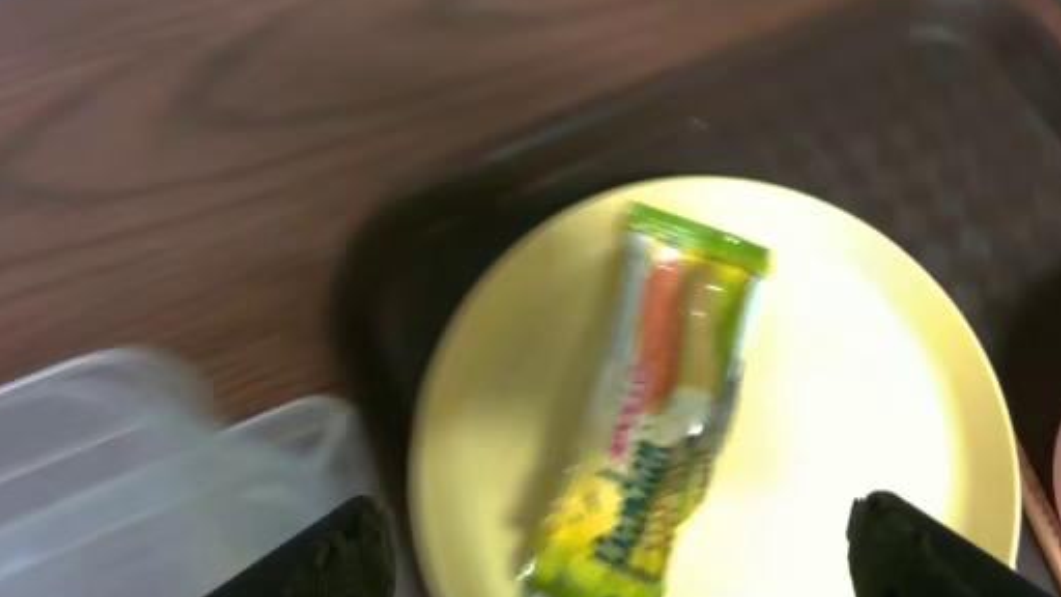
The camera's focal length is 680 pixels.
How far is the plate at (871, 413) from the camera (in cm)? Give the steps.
True size ~ 18.6 cm
Edges: (417, 419), (1008, 419)
Apparent size = 1008 - 417 = 591 px
Distance from the camera = focal length * true size / apparent size = 680 * 18.6 / 591 = 21.4 cm
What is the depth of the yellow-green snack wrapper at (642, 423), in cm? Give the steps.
True size ~ 4.6 cm
Edges: (589, 408), (720, 447)
Apparent size = sqrt((720 - 589)**2 + (447 - 408)**2) = 137 px
Distance from the camera = focal length * true size / apparent size = 680 * 4.6 / 137 = 22.8 cm
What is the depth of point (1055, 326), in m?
0.24
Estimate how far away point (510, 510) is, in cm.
21.9
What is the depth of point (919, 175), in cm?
26.6
